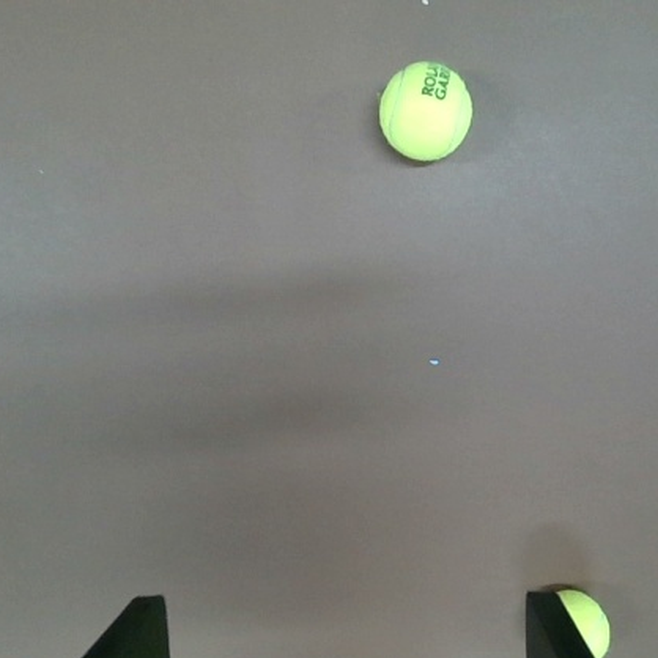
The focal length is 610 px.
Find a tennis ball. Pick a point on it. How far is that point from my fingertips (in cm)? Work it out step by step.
Where the fingertips would meet: at (347, 602), depth ~ 16.4 cm
Tennis ball: at (424, 101), depth ~ 42.4 cm
Ahead = object depth - fingertip depth = 42.4 - 16.4 = 26.0 cm
Right of the fingertips ~ 3.6 cm
Down from the fingertips ~ -25.5 cm
Distance = sqrt(ahead**2 + right**2 + down**2) = sqrt(26.0**2 + 3.6**2 + (-25.5)**2) = 36.6 cm
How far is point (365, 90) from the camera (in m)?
0.480
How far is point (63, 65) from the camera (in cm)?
48.3
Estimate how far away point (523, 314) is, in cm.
51.8
